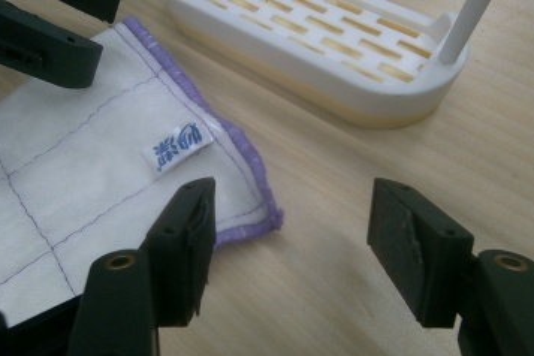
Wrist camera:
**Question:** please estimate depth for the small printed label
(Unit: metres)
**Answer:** 0.133 m

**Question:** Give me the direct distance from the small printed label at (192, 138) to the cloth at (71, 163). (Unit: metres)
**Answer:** 0.063 m

